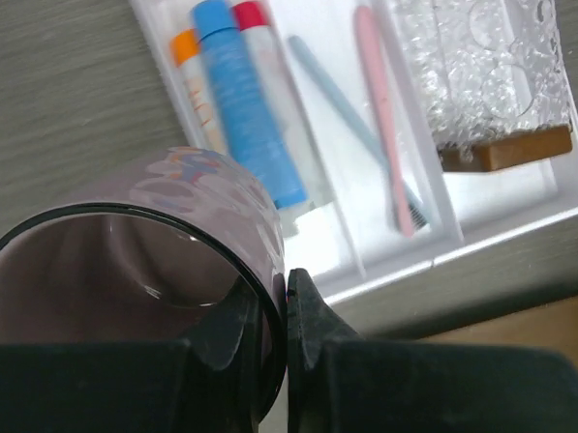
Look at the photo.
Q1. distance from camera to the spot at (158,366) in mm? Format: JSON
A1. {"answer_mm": 33}

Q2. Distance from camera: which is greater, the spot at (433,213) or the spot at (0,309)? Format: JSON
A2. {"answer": "spot at (433,213)"}

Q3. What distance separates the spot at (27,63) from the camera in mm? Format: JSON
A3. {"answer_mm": 321}

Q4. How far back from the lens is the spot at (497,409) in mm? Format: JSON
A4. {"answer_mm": 31}

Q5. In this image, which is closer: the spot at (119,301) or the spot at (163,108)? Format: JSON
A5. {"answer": "spot at (119,301)"}

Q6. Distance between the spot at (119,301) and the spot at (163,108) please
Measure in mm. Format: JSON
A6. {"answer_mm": 214}

